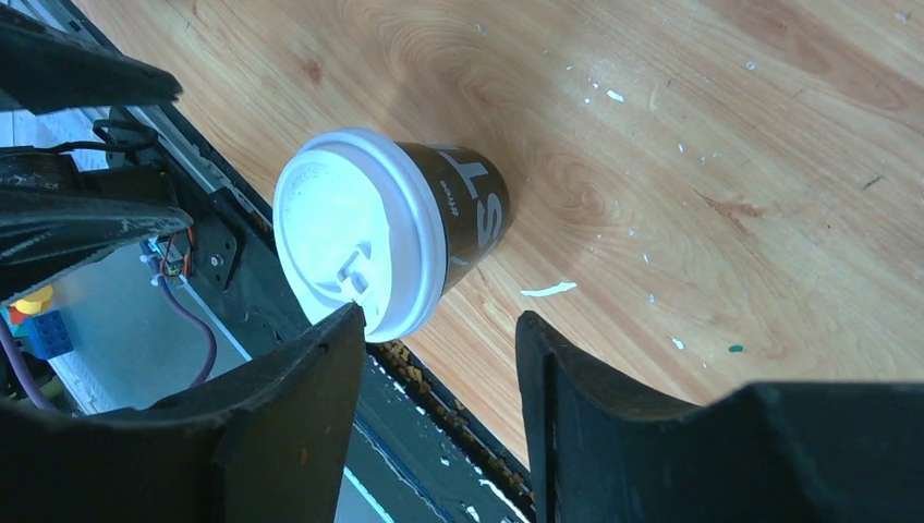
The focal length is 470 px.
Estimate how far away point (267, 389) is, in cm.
8.2
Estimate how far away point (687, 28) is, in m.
0.197
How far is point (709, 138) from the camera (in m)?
0.203
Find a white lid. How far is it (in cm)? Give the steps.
Pixel: (357, 222)
Endpoints: (327, 133), (391, 339)
Apparent span = sqrt((391 - 327)^2 + (339 - 133)^2) = 216 px
Real span ≈ 8.6 cm
Depth = focal length * real span / apparent span = 470 * 8.6 / 216 = 18.7 cm
